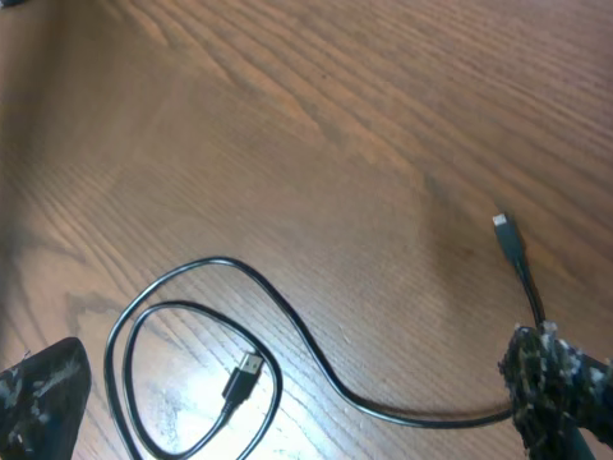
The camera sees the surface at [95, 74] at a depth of 35 centimetres.
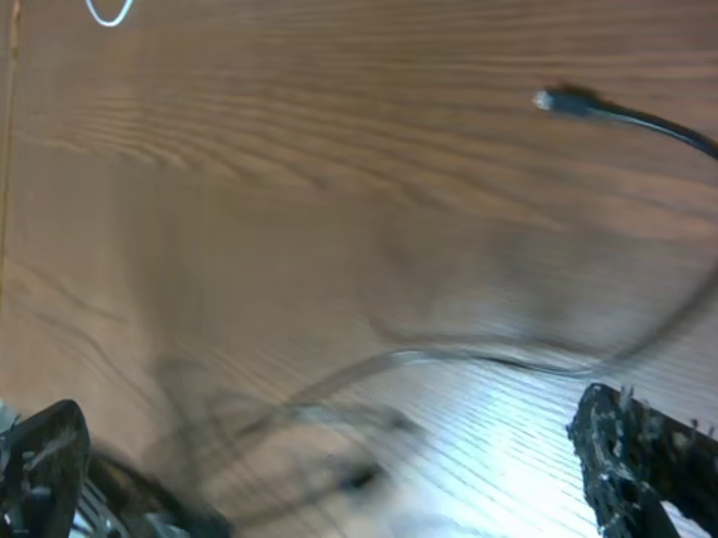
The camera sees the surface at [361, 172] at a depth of 34 centimetres.
